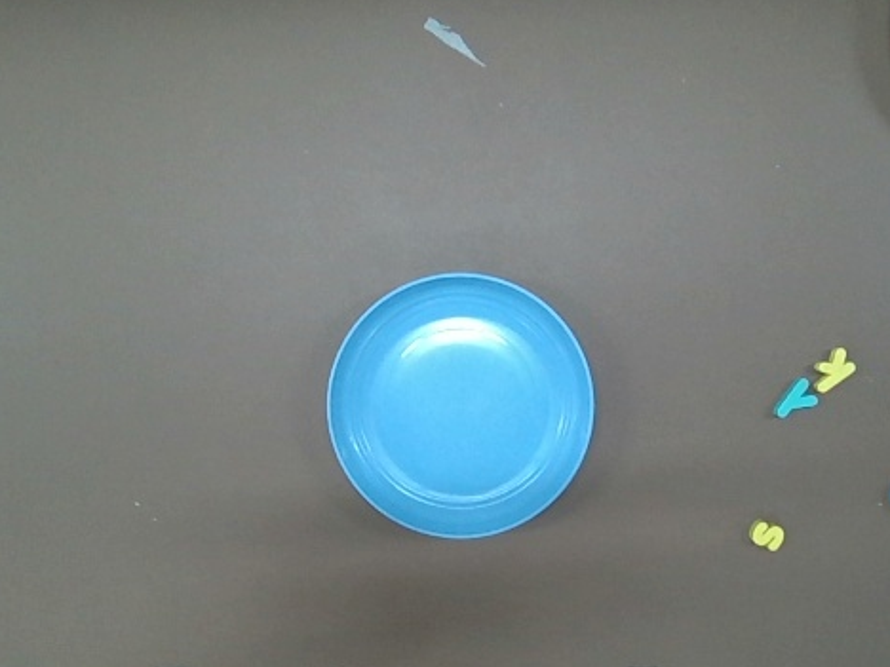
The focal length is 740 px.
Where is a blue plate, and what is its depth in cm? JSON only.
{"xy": [461, 390], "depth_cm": 56.4}
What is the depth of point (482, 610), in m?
0.59
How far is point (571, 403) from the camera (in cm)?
55.5
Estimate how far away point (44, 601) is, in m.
0.59
